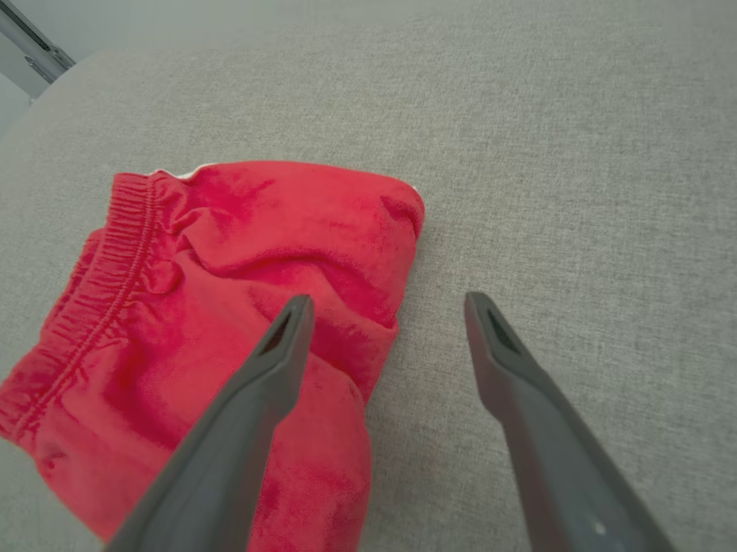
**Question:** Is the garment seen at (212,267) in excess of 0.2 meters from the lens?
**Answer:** Nope

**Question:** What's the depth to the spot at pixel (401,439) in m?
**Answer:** 0.147 meters

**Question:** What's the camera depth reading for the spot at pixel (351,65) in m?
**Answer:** 0.263 meters

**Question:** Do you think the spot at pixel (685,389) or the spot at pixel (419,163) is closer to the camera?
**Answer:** The spot at pixel (685,389)

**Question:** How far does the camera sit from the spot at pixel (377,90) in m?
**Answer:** 0.241 meters

